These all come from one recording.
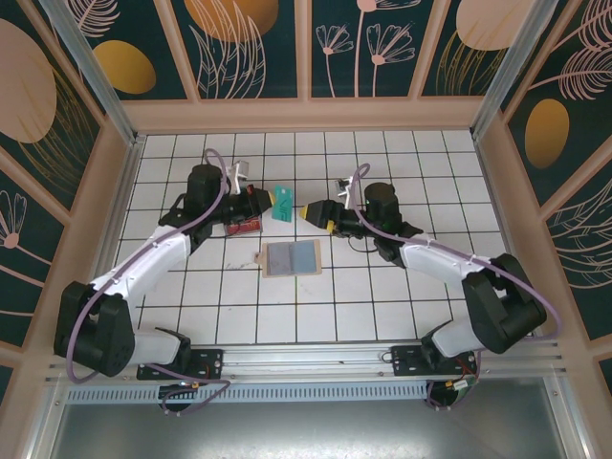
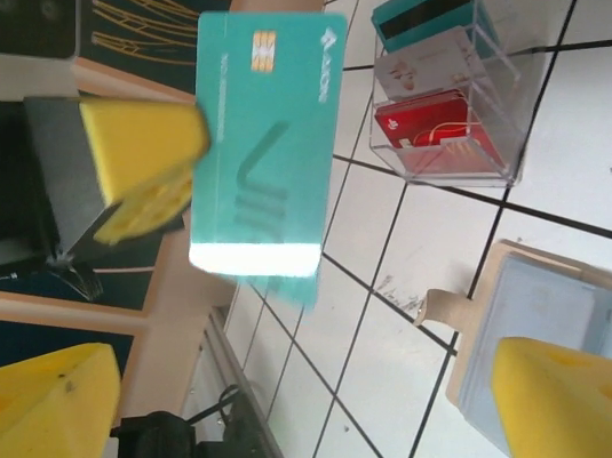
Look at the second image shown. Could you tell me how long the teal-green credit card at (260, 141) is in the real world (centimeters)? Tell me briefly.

That's around 8.4 centimetres.

